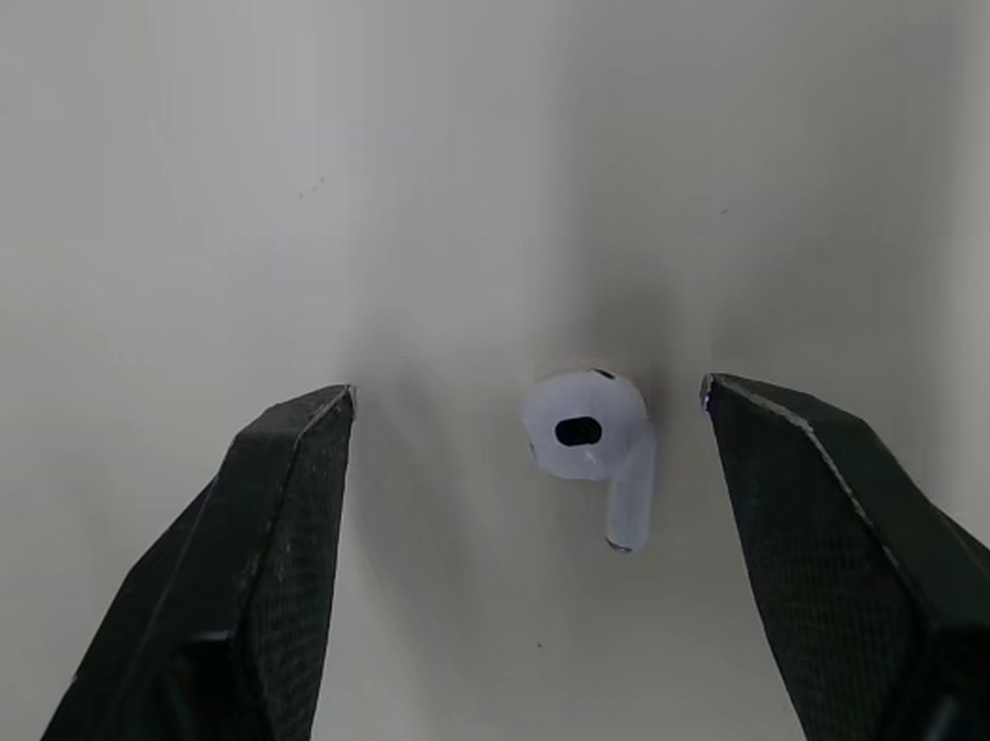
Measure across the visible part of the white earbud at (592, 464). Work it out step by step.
True span ~ 1.4 cm
Edge pixels: (557, 476), (655, 443)
Apparent span = sqrt((655 - 557)**2 + (476 - 443)**2) = 103 px
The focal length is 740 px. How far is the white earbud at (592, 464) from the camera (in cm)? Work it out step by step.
Depth = focal length * true span / apparent span = 740 * 1.4 / 103 = 10.1 cm
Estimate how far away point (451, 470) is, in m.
0.108
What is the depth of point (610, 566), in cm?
11.0
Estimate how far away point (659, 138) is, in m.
0.090
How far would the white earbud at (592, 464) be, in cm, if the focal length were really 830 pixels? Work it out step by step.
Depth = focal length * true span / apparent span = 830 * 1.4 / 103 = 11.3 cm
